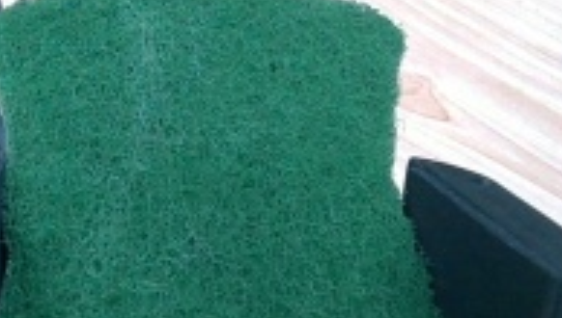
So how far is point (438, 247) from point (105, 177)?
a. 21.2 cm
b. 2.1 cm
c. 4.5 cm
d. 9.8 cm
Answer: c. 4.5 cm
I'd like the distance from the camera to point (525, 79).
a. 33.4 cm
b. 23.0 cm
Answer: a. 33.4 cm
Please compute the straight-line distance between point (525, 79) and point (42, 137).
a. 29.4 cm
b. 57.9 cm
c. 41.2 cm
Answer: a. 29.4 cm
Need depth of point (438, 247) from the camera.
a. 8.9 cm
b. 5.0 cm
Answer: a. 8.9 cm
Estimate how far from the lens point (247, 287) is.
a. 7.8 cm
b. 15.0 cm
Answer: a. 7.8 cm
